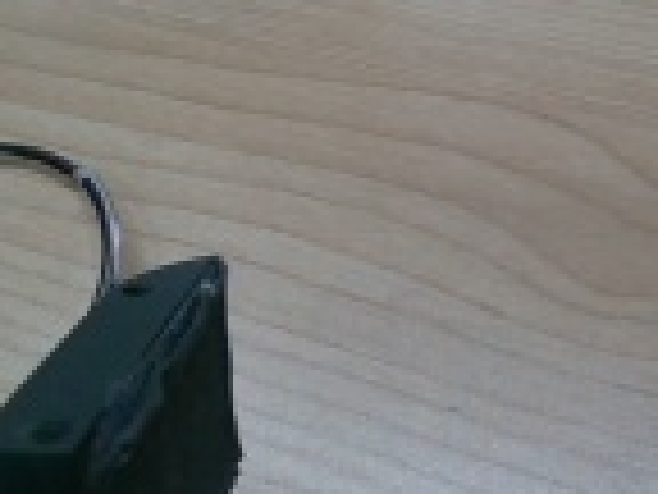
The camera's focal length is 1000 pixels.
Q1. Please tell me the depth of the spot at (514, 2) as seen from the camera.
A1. 215 mm

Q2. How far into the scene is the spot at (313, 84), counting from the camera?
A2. 216 mm

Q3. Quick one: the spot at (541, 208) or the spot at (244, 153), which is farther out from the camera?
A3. the spot at (244, 153)

